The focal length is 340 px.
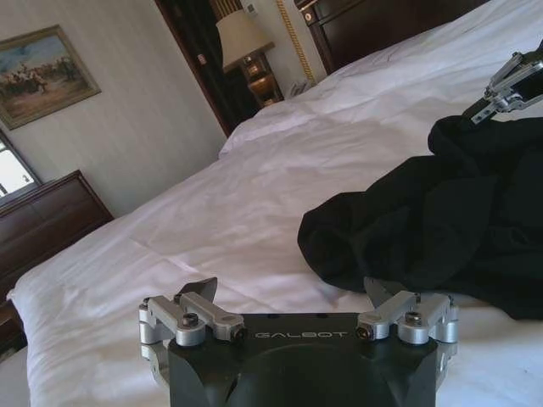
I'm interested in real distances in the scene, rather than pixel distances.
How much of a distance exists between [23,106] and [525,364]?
3431 millimetres

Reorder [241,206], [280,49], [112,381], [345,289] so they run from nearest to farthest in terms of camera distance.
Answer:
[345,289]
[112,381]
[241,206]
[280,49]

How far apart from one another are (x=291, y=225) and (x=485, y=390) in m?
0.386

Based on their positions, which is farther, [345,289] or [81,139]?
[81,139]

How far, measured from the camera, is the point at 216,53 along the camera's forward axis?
135.73 inches

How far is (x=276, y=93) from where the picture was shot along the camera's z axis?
2.592m

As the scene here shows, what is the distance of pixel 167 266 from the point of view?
0.641m

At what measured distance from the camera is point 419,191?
355 mm

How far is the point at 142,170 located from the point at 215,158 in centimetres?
80.4

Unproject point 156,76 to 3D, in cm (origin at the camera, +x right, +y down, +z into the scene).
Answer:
(-115.6, -131.3, 332.3)

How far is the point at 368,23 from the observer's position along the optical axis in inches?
75.80

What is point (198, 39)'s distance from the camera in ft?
11.069

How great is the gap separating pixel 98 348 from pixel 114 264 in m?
0.338

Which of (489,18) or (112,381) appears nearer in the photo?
(112,381)

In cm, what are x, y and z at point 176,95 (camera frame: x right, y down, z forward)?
(-99.4, -116.5, 344.2)

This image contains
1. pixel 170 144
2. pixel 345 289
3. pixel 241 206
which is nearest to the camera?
pixel 345 289

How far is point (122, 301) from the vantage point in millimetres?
624

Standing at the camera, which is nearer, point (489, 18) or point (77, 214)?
point (489, 18)

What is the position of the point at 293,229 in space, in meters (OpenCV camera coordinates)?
(0.036, 0.035, 0.553)

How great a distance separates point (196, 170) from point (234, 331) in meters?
3.565

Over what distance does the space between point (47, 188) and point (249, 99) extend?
2.138m

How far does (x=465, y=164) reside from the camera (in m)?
0.370

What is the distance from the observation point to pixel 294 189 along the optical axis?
0.709m
